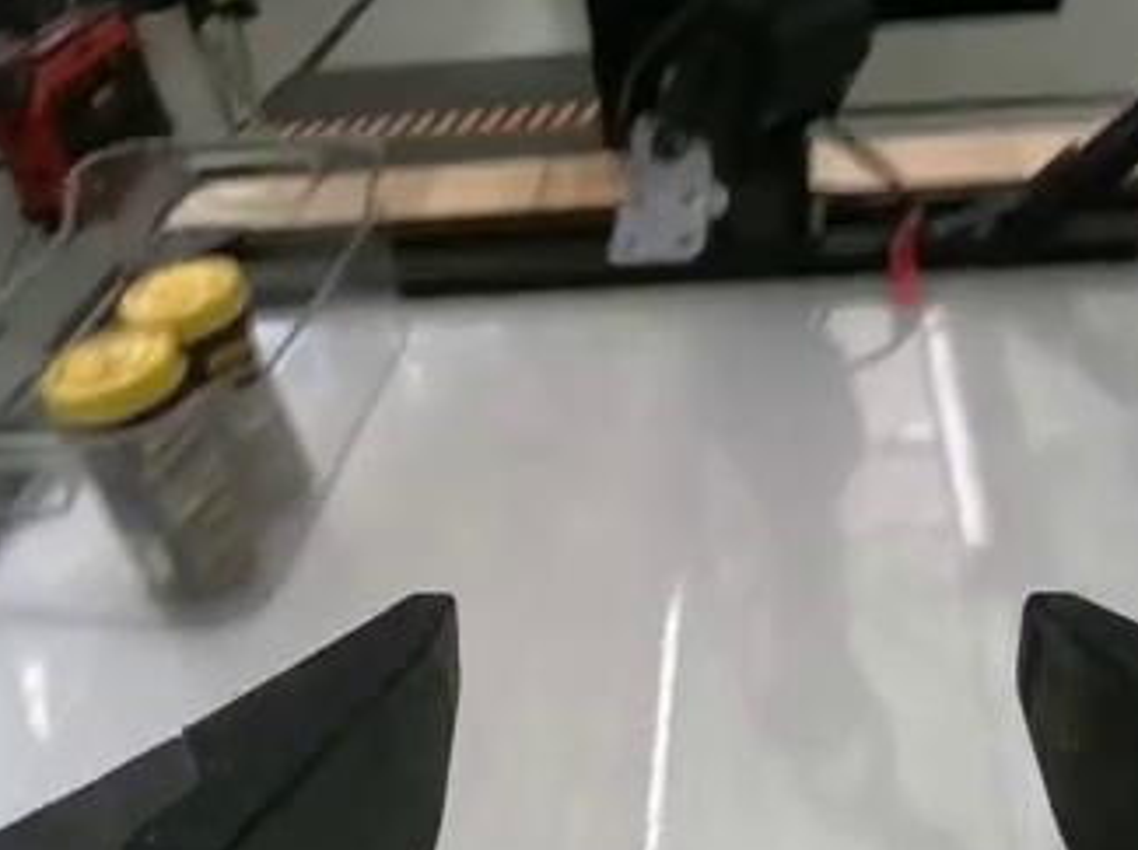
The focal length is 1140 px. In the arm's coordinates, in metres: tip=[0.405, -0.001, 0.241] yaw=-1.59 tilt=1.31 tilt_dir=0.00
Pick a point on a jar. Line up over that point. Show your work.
Jar: pixel (145, 425)
Where the gripper would land: below the picture
Offset right in the picture ≈ -0.202 m
Offset up in the picture ≈ 0.260 m
Picture right, in the arm's axes = (cos(yaw), sin(yaw)) = (cos(-1.59), sin(-1.59)) = (-0.019, -1.000)
Picture up, in the arm's axes = (-sin(yaw), cos(yaw)) = (1.000, -0.019)
Move = offset right × picture right + offset up × picture up = -0.202 × (-0.019, -1.000) + 0.260 × (1.000, -0.019) = (0.264, 0.197) m
Target = tip + move = (0.405, -0.001) + (0.264, 0.197) = (0.669, 0.196) m
Length of the move = √(0.264² + 0.197²) = 0.329 m
Lined up before moving (within 0.02 m)? 0.329 ≥ 0.02, so no
